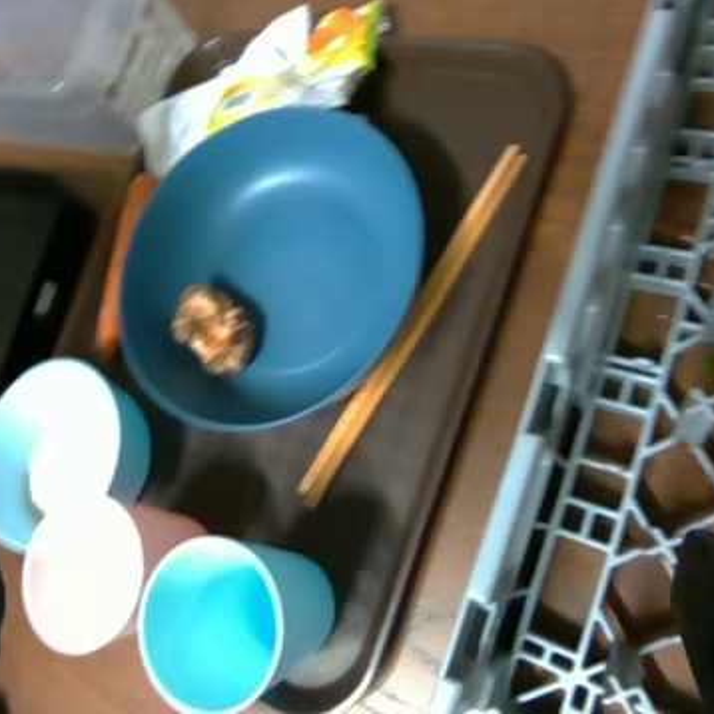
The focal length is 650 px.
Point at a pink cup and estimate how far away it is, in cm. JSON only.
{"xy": [100, 543], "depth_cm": 32.8}
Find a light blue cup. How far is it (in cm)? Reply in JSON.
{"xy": [238, 597], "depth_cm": 34.5}
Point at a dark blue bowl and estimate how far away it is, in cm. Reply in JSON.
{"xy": [282, 218], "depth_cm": 43.2}
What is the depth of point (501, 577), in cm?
24.6
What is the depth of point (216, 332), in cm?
41.0
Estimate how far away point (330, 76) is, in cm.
42.1
